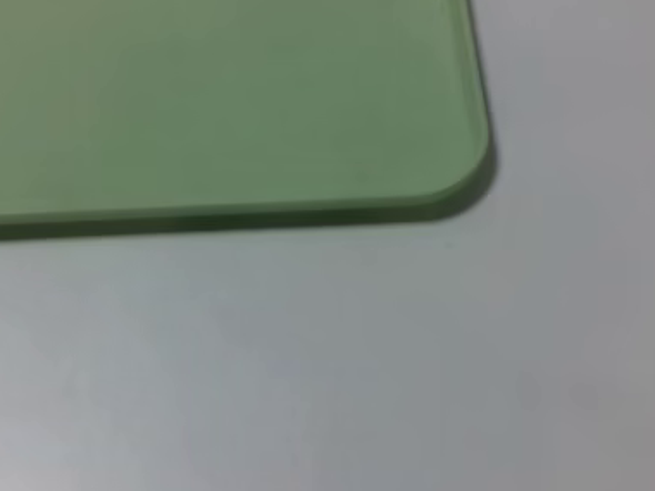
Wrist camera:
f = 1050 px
Which is closer: point <357, 88>, point <309, 371>?
Pretty sure it's point <309, 371>.
Which is closer: point <530, 481>, point <176, 169>?
Pretty sure it's point <530, 481>.
What's the camera's distance to the tray @ <166, 217>?
About 421 mm from the camera.
